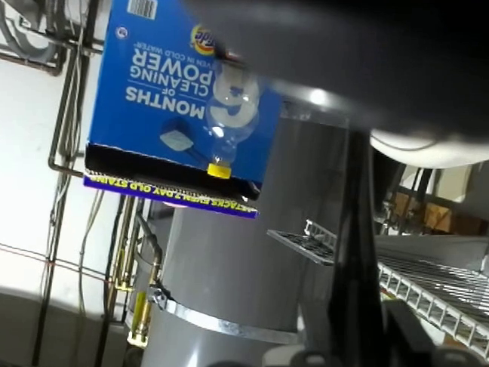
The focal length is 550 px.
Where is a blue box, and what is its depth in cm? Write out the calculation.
Position in the image: (188, 110)
Edge pixels: (98, 83), (279, 117)
Apparent size = √((279 − 98)² + (117 − 83)²) = 184 px
Real size ≈ 29.0 cm
Distance = focal length × real size / apparent size = 550 × 29.0 / 184 = 86.7 cm
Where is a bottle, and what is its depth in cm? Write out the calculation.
Position in the image: (232, 105)
Edge pixels: (206, 116), (255, 126)
Apparent size = √((255 − 206)² + (126 − 116)²) = 50 px
Real size ≈ 8.3 cm
Distance = focal length × real size / apparent size = 550 × 8.3 / 50 = 91.3 cm
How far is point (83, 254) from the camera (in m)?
2.436
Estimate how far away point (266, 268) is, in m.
1.374
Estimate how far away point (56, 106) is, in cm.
231.5
